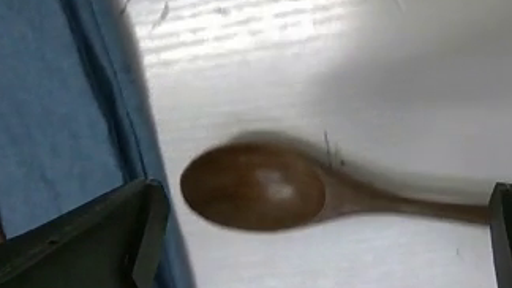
<question>how far the wooden spoon at x=351, y=193 from gripper fingers
Give it in inches.</question>
<answer>The gap is 2.3in.</answer>
